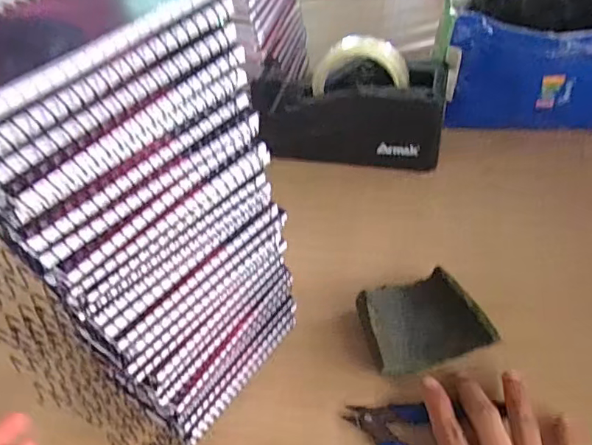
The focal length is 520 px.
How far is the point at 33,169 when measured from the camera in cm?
20.2

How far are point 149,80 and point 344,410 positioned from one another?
0.890ft

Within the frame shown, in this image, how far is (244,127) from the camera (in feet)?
0.901

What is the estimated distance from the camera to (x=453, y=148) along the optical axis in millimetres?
564

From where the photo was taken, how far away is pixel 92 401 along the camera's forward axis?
0.284 metres

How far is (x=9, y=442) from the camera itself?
33.2 centimetres

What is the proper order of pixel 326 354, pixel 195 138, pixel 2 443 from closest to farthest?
1. pixel 195 138
2. pixel 2 443
3. pixel 326 354

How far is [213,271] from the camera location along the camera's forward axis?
1.033 feet

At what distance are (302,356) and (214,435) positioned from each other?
3.64 inches

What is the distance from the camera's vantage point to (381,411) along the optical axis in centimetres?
37.7

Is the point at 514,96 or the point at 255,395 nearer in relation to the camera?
the point at 255,395

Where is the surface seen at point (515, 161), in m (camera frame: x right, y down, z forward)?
(0.233, -0.065, 0.551)

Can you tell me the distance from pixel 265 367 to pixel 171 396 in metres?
0.102

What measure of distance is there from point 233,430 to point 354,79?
1.134ft

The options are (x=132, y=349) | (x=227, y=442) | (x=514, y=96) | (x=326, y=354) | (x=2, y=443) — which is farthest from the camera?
(x=514, y=96)

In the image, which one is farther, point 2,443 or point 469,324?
point 469,324

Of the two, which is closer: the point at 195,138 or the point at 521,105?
the point at 195,138

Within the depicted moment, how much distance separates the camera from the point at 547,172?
1.784 feet

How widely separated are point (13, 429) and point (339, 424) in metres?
0.219

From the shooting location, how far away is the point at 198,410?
0.368 m

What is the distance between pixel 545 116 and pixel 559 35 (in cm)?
11.0

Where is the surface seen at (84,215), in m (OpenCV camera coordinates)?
(-0.093, -0.003, 0.227)

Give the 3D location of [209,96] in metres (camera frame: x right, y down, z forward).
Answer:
(-0.042, -0.061, 0.252)
